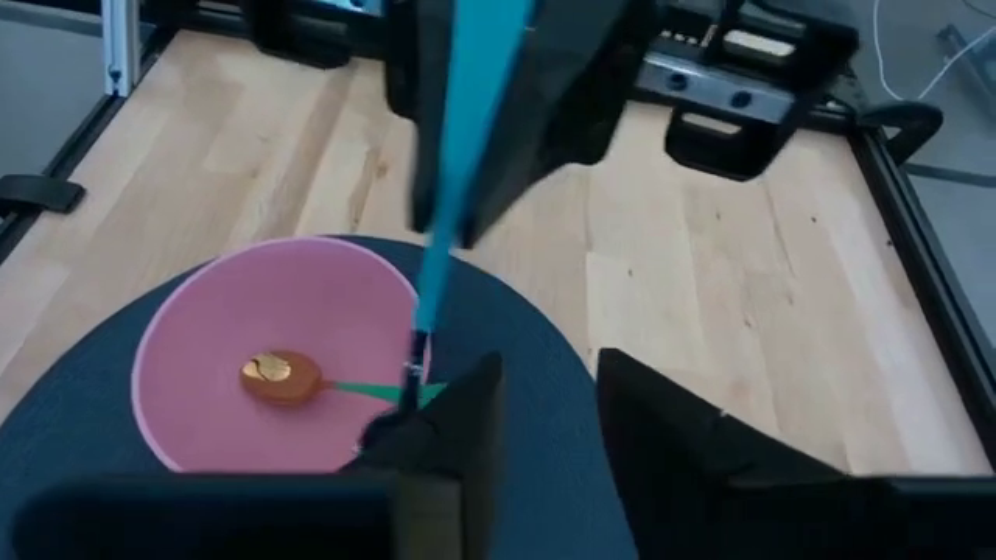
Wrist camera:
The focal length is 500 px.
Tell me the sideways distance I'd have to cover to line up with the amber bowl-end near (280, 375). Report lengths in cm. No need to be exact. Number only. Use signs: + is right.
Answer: -15
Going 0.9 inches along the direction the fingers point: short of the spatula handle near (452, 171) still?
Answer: no
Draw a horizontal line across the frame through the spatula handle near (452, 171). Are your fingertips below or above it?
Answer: below
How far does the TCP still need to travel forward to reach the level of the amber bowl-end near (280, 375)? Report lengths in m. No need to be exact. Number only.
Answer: 0.18
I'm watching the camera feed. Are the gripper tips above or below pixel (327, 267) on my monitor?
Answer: below
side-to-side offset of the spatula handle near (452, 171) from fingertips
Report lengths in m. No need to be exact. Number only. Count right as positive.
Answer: -0.02
